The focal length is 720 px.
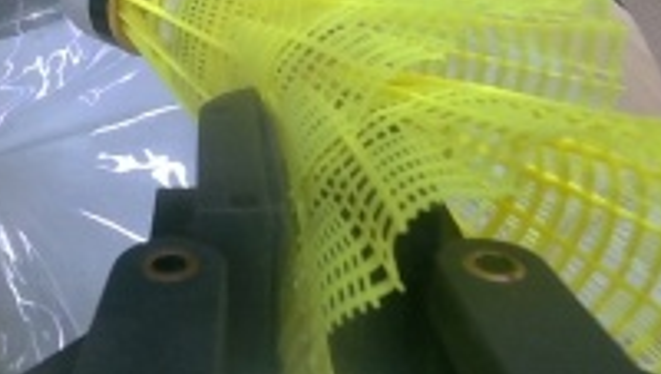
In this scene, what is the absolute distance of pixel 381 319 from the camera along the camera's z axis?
0.079 meters

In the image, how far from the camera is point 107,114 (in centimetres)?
36.3

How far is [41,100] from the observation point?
36.1cm

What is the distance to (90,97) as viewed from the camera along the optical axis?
1.203 ft

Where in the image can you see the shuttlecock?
[451, 87]

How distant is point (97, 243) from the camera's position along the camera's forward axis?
323mm

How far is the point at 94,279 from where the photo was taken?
0.313m

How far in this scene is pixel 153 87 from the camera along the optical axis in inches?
14.77
